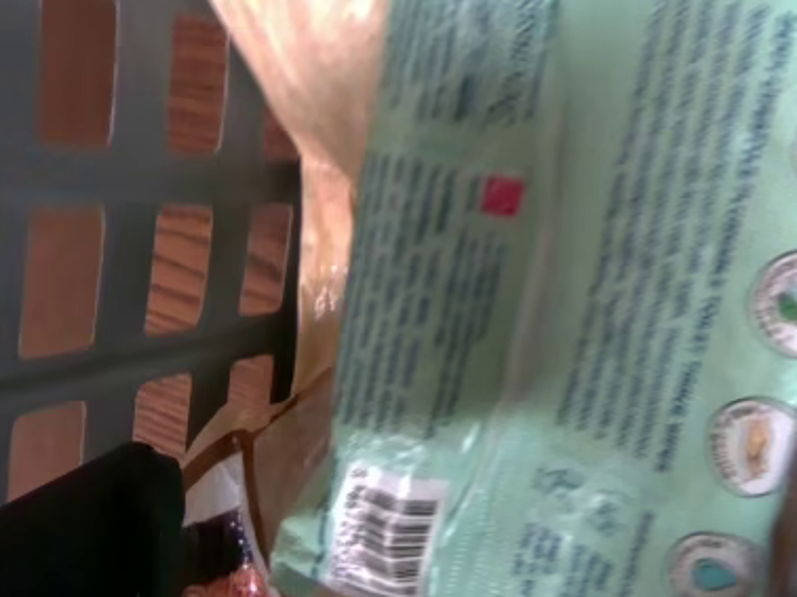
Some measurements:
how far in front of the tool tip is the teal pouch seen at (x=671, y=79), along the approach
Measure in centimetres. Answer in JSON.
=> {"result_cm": 1.5}
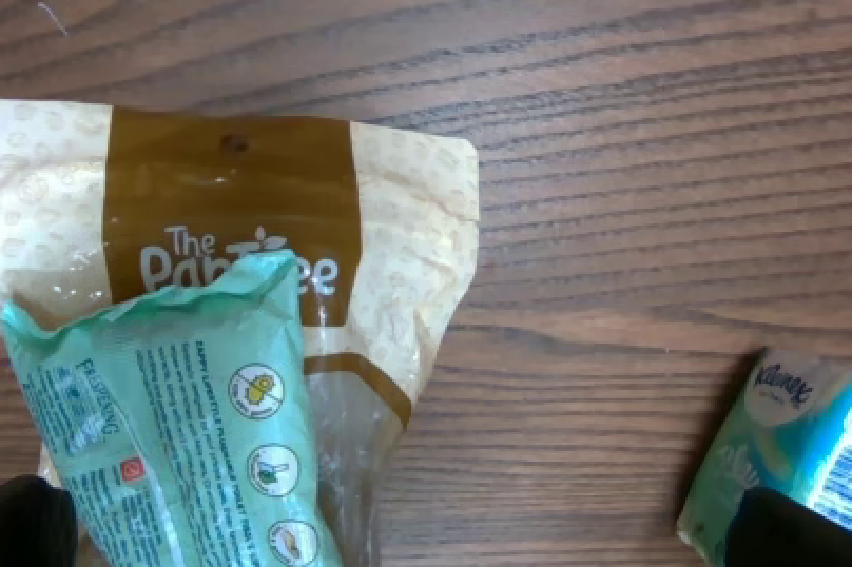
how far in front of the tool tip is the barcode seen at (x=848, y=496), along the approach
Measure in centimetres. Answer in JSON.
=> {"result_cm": 7.4}
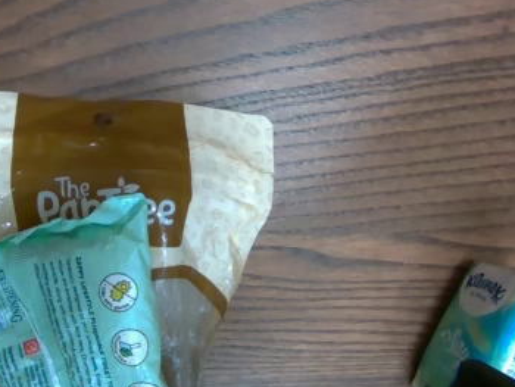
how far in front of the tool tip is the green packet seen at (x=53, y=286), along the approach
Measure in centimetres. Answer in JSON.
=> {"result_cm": 6.0}
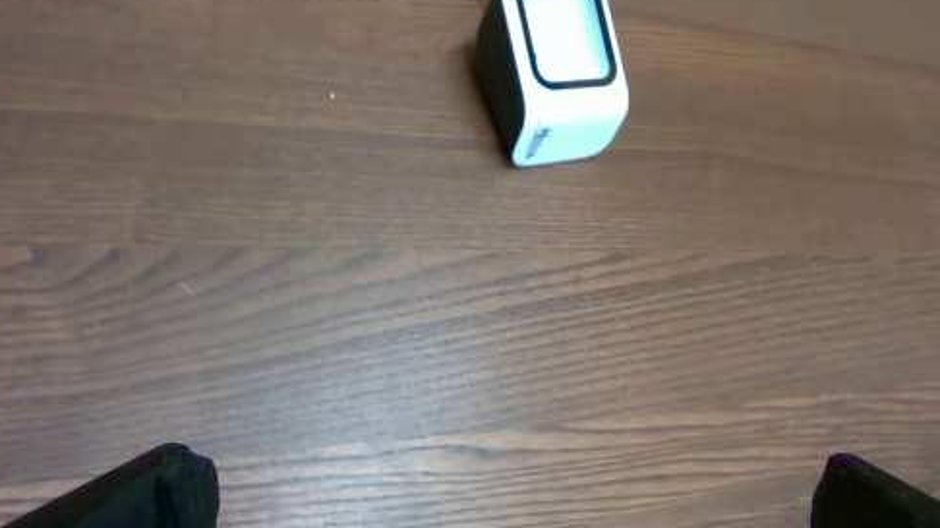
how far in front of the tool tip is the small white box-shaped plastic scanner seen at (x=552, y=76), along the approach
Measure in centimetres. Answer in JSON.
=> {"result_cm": 37.1}
